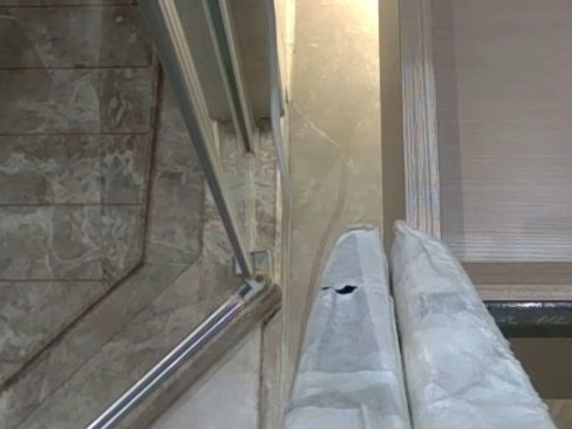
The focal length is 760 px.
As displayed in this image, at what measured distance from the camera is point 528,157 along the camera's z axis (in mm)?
495

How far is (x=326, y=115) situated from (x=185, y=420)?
12.94 inches

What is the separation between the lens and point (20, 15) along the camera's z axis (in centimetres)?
82.3

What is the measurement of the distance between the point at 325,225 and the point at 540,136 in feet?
0.901

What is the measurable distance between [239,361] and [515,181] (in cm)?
31.1

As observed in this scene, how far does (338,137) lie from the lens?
2.519ft

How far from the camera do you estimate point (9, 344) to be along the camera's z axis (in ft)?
2.234

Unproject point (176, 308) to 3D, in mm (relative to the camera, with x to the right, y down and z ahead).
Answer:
(-98, 86, 687)

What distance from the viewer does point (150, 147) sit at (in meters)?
0.767

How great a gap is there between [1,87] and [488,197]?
1.730ft

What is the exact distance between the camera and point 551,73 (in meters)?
0.516

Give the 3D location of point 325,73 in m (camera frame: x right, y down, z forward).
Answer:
(0.041, -0.142, 0.793)

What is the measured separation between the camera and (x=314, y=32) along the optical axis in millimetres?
808

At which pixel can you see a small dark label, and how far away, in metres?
(562, 319), 0.270 metres

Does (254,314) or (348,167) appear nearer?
(254,314)

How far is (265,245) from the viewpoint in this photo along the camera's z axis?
698 mm
